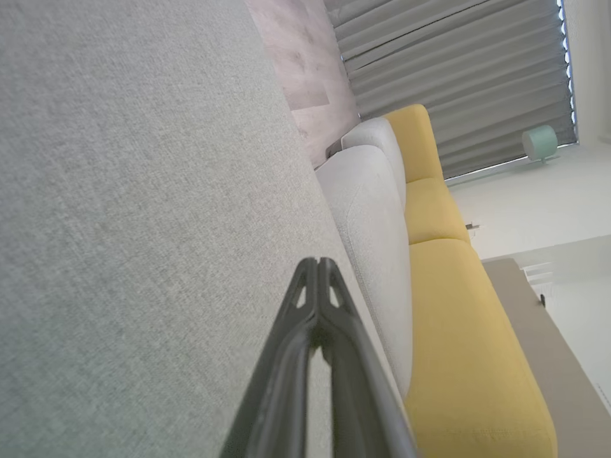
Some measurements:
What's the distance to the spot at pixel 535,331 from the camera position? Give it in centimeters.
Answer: approx. 123.9cm
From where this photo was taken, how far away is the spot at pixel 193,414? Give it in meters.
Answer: approx. 0.144m
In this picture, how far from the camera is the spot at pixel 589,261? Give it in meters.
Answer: approx. 1.657m
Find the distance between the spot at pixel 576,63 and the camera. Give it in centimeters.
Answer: approx. 275.0cm
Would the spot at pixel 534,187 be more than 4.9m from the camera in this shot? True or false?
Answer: false
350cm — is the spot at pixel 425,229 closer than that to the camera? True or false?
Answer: true
